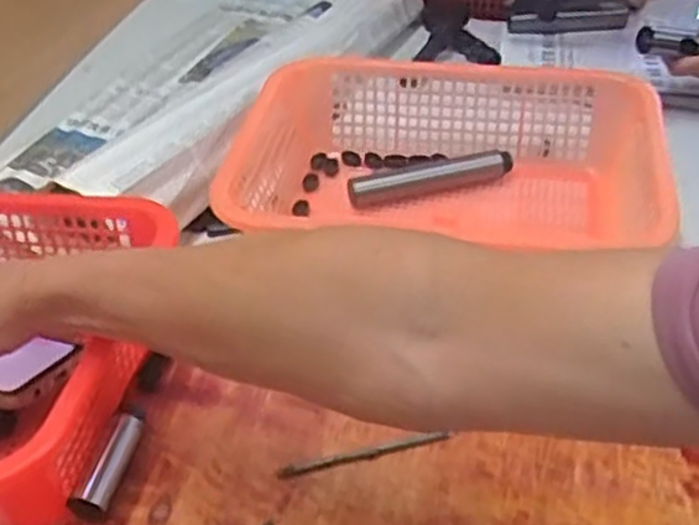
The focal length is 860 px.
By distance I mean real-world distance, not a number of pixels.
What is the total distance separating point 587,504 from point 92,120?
0.614 meters

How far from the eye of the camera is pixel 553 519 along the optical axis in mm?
506

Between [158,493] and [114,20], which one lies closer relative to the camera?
[158,493]

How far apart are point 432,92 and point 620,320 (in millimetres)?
501

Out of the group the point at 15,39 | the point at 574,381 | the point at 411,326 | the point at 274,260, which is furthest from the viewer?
the point at 15,39

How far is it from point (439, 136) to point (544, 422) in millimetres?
491

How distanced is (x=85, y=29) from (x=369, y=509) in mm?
707

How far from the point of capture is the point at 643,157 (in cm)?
72.1

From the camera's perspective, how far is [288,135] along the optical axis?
2.626 ft

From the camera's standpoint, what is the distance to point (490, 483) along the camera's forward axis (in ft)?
1.740

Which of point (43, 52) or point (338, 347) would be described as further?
point (43, 52)

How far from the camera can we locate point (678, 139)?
2.783ft

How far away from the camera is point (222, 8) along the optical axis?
106.4 centimetres

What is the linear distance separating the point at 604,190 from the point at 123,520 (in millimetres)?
474

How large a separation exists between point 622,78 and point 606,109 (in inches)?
1.21

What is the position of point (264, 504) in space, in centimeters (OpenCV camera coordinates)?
(-5.2, 14.8, 52.9)

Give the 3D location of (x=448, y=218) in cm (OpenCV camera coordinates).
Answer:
(8.5, -3.8, 73.7)

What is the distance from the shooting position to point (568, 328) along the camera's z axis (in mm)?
320

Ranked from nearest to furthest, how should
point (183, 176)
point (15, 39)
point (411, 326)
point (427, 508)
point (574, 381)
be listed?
point (574, 381) < point (411, 326) < point (427, 508) < point (183, 176) < point (15, 39)

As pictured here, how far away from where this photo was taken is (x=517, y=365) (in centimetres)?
33.2

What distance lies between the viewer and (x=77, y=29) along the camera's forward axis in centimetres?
97.9

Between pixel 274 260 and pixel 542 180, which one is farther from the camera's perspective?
pixel 542 180

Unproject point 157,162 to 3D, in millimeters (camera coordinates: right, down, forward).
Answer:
(-156, -81, 702)
